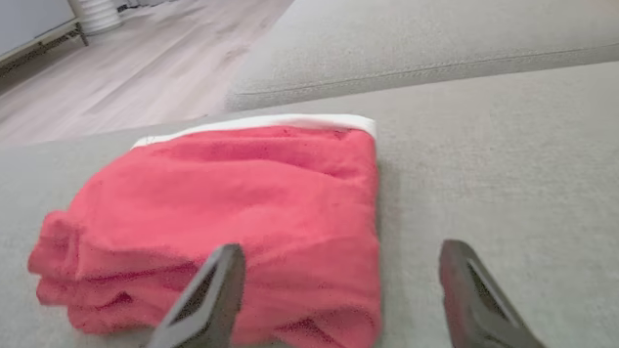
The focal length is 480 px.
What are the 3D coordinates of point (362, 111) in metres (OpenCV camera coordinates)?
(0.042, -0.049, 0.385)

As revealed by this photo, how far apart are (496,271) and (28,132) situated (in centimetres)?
201.0

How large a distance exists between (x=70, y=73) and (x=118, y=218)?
2639 millimetres

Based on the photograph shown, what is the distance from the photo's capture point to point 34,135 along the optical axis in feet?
5.901

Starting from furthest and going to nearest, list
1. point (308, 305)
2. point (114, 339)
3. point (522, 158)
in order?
point (522, 158), point (114, 339), point (308, 305)

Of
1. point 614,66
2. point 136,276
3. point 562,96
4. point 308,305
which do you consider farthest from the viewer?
point 614,66

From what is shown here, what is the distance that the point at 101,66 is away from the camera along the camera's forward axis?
2511mm

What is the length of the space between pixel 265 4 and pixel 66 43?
1.387m

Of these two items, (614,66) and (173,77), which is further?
(173,77)

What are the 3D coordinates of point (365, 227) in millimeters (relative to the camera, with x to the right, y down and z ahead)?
(24, 23, 202)

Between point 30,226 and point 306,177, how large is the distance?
0.218 m

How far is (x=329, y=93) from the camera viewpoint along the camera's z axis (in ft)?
1.982

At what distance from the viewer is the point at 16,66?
2.967 metres

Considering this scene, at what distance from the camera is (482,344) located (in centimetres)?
7.6

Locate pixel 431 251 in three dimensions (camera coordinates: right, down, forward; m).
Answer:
(0.058, 0.037, 0.222)

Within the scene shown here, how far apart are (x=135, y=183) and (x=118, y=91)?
6.501 ft

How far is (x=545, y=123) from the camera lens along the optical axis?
306 millimetres

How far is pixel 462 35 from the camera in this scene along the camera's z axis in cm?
58.5

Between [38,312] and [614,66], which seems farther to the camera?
[614,66]

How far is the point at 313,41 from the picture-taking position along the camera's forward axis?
2.210 feet

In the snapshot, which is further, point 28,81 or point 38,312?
point 28,81

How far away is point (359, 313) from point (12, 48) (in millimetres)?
2853

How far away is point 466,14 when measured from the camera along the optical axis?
622 mm
